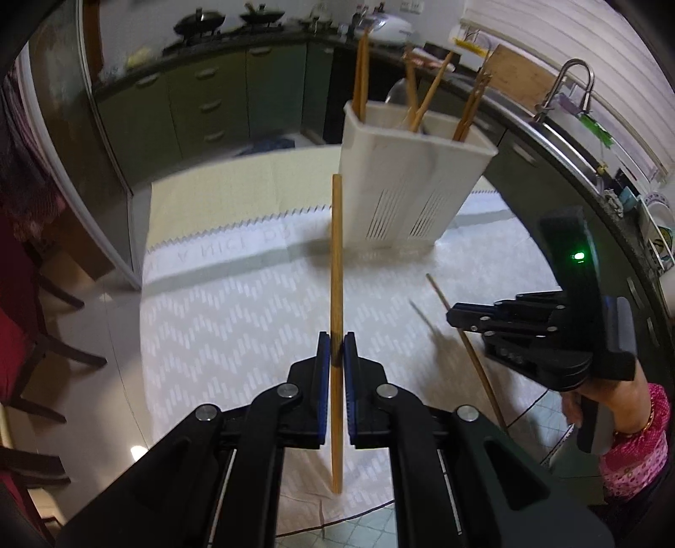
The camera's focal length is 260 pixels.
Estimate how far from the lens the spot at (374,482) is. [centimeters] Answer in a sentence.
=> In camera coordinates, the spot at (374,482) has a depth of 17.5 centimeters.
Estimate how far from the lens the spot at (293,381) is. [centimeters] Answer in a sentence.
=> In camera coordinates, the spot at (293,381) has a depth of 8.7 centimeters.
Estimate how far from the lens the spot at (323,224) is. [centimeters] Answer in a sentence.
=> In camera coordinates, the spot at (323,224) has a depth of 31.4 centimeters.
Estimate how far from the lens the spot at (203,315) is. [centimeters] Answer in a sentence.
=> In camera coordinates, the spot at (203,315) has a depth of 23.7 centimeters.
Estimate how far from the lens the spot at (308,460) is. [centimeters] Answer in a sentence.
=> In camera coordinates, the spot at (308,460) has a depth of 18.1 centimeters.
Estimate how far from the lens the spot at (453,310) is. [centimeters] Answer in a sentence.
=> In camera coordinates, the spot at (453,310) has a depth of 22.4 centimeters.
